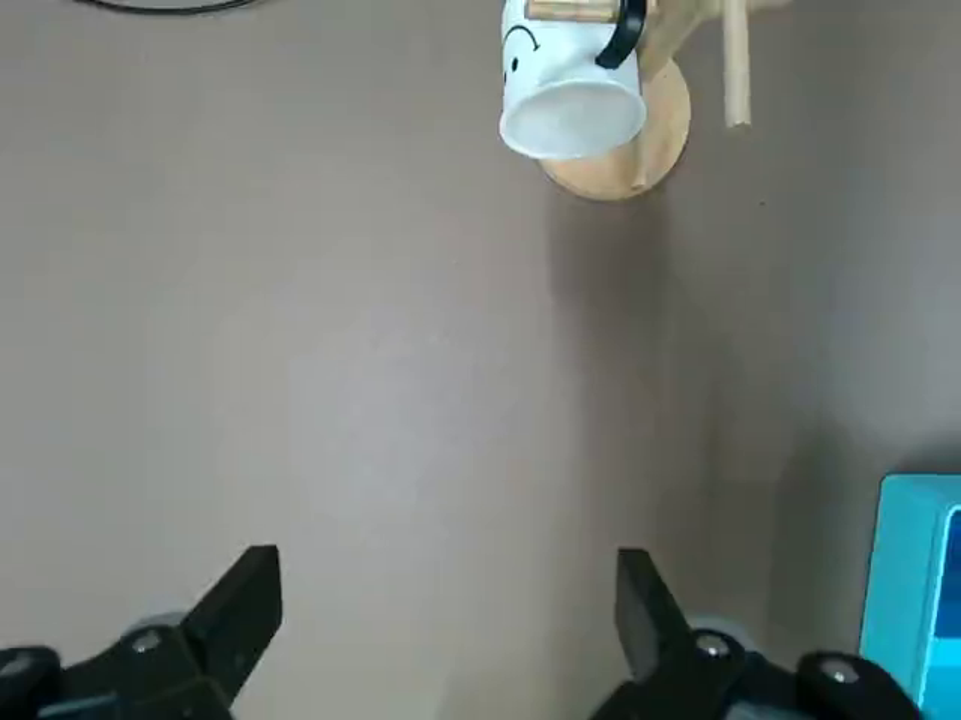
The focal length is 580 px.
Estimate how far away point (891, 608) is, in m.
0.573
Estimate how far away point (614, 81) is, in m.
0.343
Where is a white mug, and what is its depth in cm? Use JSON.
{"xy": [572, 108], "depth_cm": 36.8}
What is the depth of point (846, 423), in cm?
59.4
